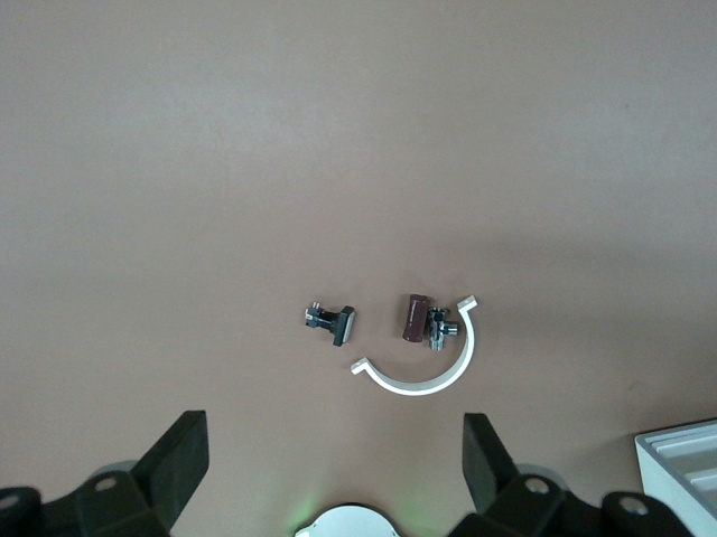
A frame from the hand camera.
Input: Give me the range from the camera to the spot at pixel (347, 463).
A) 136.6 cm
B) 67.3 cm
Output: B
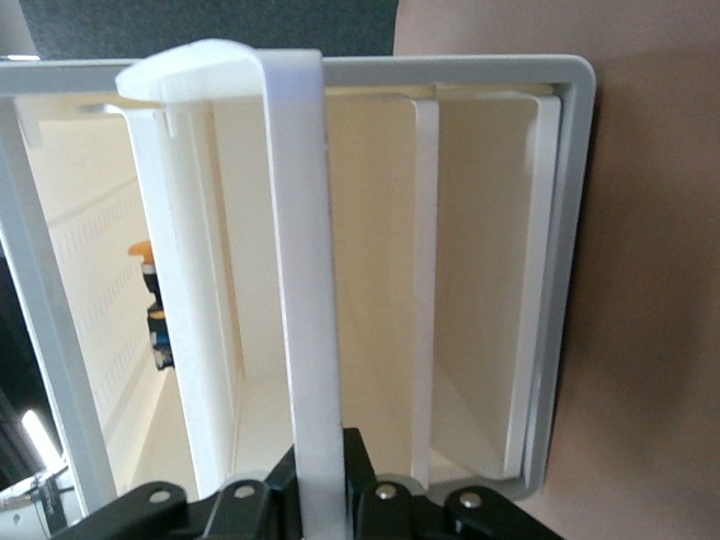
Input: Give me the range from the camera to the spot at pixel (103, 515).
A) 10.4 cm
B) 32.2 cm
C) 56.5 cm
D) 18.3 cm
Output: A
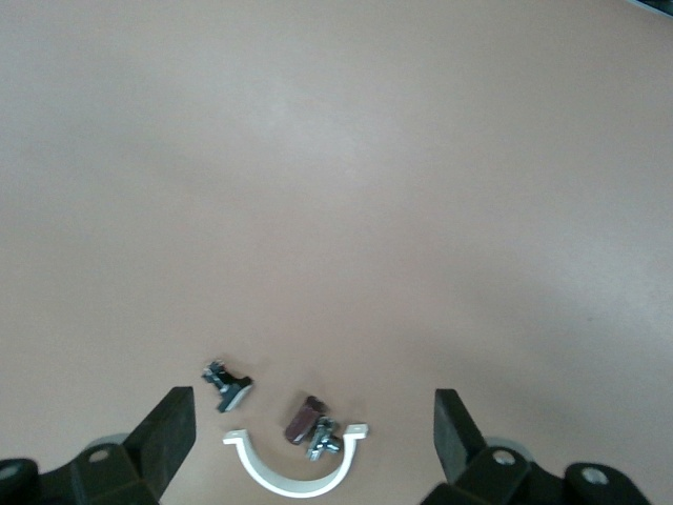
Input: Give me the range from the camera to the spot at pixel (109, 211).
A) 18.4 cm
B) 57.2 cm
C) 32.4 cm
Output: B
